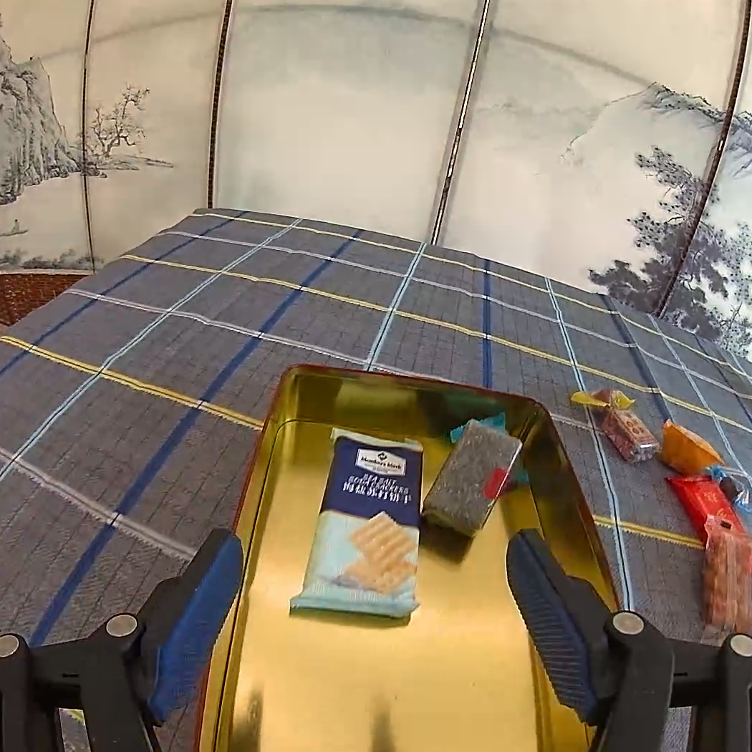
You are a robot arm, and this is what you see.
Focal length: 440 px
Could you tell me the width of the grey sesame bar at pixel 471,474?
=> About 4 cm.
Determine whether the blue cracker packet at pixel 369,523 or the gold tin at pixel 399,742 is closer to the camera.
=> The gold tin.
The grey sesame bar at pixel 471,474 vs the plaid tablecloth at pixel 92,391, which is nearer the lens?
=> The grey sesame bar.
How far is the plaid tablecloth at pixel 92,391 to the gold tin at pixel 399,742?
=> About 31 cm.
